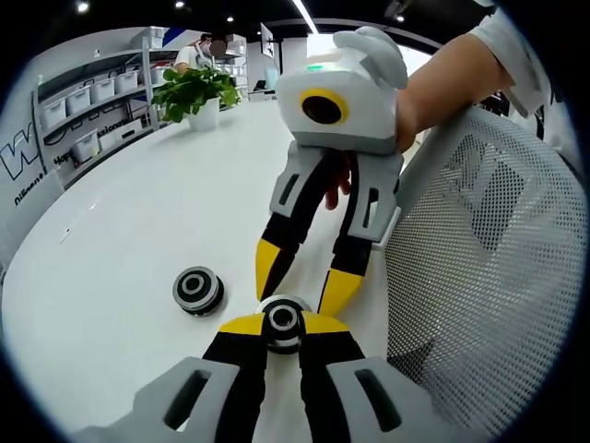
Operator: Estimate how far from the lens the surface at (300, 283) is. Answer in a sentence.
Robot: Relative to the camera, the surface at (300, 283) sits at a depth of 166 mm.
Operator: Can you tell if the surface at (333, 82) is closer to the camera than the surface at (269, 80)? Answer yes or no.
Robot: Yes
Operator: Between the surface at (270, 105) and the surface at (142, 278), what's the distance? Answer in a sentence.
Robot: The surface at (142, 278) lies at a distance from the surface at (270, 105) of about 1336 mm.
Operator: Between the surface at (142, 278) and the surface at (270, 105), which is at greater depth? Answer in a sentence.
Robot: Between the surface at (270, 105) and the surface at (142, 278), the one that lies farther from the camera is the surface at (270, 105).
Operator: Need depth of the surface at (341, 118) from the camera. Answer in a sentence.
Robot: The estimated depth of the surface at (341, 118) from the camera is 92 mm.
